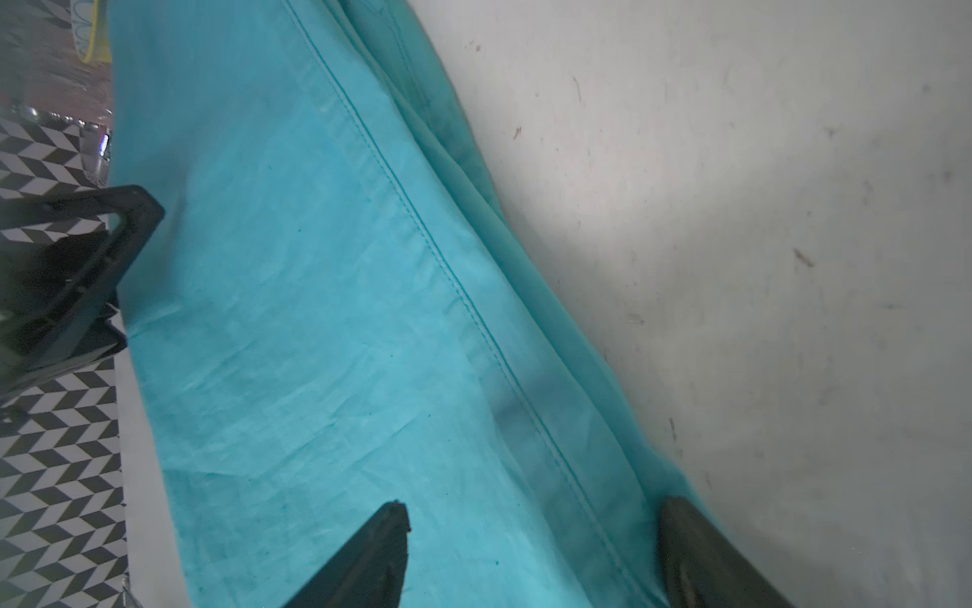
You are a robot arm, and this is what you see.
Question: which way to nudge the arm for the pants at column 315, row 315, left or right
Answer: left

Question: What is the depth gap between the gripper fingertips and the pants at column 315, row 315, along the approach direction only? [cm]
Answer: 7.6 cm

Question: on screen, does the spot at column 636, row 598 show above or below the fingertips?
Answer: below

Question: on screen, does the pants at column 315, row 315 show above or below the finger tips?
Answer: above

